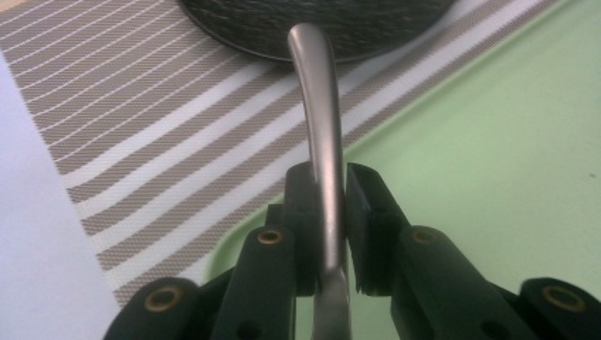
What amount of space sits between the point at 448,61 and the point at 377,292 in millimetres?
180

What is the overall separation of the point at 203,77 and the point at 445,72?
0.159 m

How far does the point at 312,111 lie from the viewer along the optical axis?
0.098 m

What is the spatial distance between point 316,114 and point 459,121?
12.8cm

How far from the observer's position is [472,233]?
0.546 feet

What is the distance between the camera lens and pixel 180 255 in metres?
0.168

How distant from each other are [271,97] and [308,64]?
10.1 cm

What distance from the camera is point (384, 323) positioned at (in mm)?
154

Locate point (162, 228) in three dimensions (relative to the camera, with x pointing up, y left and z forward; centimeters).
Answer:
(-3.3, 7.8, 17.3)

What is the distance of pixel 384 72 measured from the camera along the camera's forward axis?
0.201 meters

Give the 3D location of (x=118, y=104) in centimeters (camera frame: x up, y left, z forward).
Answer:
(4.3, 11.9, 19.9)

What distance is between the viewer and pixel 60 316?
0.160 metres

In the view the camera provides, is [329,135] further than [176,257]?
No

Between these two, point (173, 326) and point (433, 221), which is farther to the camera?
point (433, 221)

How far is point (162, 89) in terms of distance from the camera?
0.201m

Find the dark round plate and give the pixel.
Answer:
[319,21]

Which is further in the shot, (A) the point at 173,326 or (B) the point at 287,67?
(B) the point at 287,67

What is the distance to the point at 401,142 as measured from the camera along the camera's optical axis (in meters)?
0.182
